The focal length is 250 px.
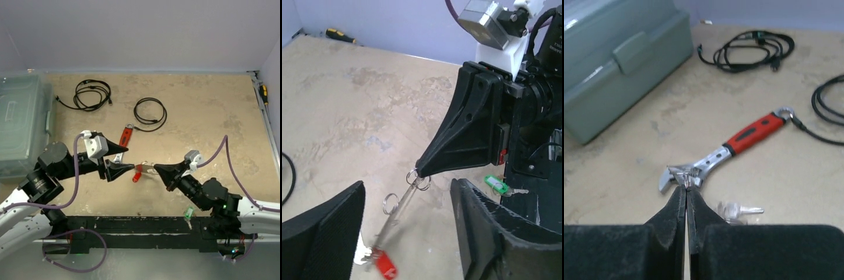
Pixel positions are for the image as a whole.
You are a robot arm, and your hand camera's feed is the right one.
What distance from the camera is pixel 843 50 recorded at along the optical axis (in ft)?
1.793

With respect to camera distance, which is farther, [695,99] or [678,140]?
[695,99]

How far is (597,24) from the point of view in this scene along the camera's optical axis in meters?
0.474

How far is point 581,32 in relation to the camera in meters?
0.455

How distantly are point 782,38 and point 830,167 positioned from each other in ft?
1.349

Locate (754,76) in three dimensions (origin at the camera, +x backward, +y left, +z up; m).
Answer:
(-0.557, -0.108, 0.137)

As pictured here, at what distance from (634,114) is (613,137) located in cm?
7.9

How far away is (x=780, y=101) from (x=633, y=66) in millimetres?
313

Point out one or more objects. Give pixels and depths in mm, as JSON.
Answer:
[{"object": "wrench", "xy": [729, 149], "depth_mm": 400}]

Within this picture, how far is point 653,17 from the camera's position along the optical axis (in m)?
0.568

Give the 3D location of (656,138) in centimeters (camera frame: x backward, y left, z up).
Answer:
(-48.7, 9.1, 0.3)

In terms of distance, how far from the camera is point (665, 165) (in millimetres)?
429

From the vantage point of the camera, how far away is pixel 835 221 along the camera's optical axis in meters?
0.298

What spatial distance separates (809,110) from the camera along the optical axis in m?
0.441

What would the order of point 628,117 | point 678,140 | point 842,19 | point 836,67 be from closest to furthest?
point 678,140
point 836,67
point 628,117
point 842,19

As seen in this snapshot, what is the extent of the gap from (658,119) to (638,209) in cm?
21.4

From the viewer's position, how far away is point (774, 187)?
1.149ft

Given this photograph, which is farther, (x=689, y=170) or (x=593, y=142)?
(x=593, y=142)
